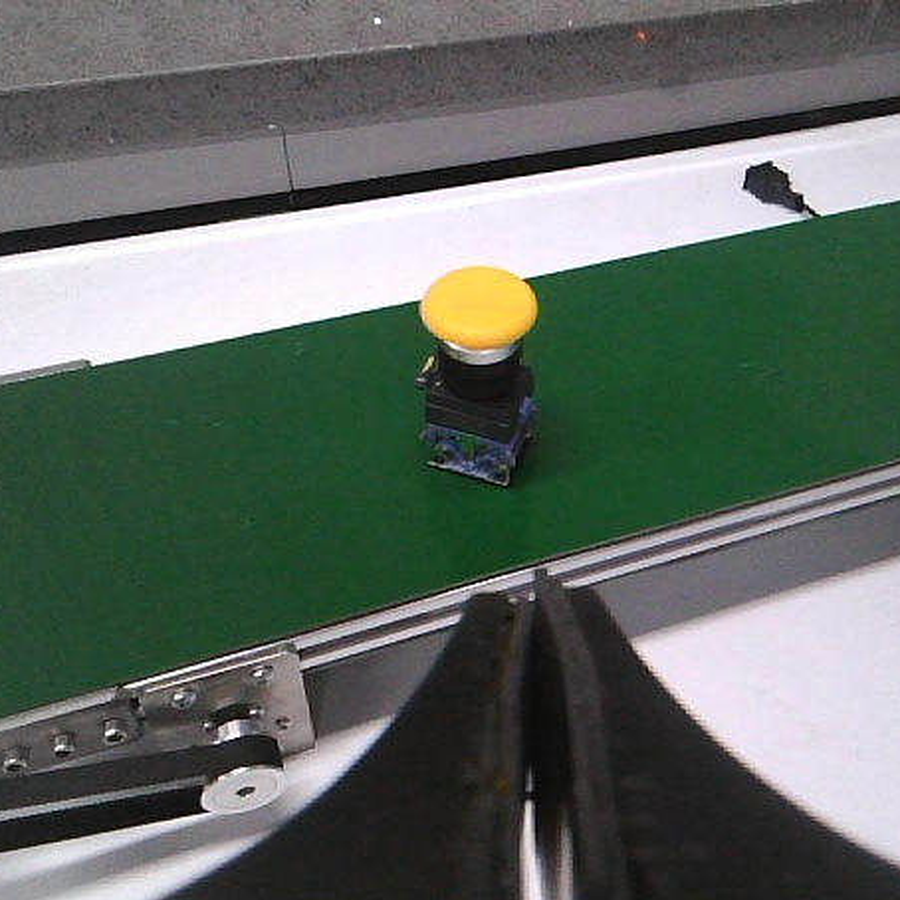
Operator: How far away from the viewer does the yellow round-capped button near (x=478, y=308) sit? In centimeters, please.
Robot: roughly 30.5 cm
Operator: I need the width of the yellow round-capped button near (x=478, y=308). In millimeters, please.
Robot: roughly 36 mm
